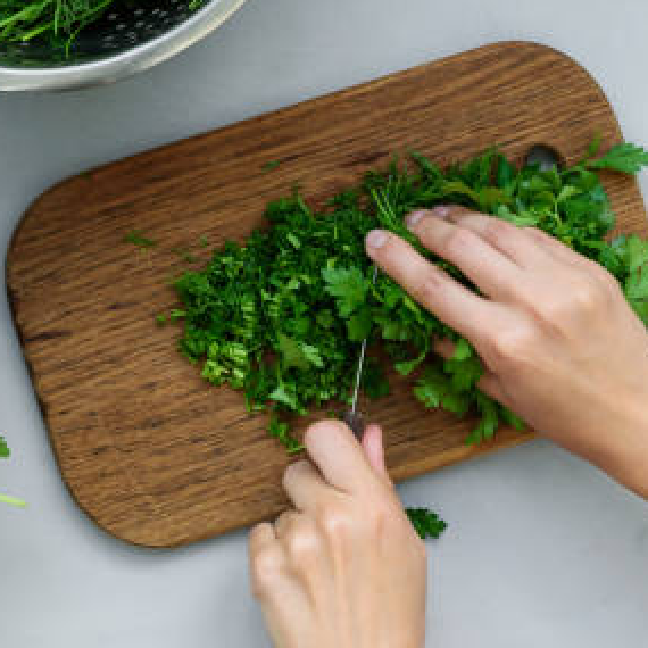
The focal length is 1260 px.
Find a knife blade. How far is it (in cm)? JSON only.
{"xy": [358, 378], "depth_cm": 58.7}
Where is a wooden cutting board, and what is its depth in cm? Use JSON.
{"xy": [212, 198], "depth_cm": 60.9}
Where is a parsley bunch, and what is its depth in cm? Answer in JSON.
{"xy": [339, 303], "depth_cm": 57.7}
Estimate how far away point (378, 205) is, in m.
0.597
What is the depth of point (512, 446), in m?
0.629
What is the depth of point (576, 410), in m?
0.571
